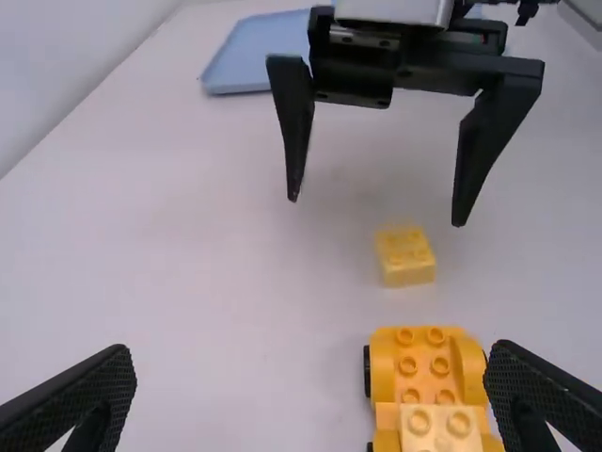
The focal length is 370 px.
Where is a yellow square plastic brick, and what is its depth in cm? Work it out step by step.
Position in the image: (406, 260)
Endpoints: (401, 227), (410, 284)
Size in the image = √((410 − 401)² + (284 − 227)²) = 58 px
True size ≈ 3.9 cm
Distance = focal length × true size ÷ size in the image = 370 × 3.9 ÷ 58 = 24.9 cm
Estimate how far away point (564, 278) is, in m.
0.235
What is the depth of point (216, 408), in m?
0.207
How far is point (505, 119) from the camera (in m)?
0.182
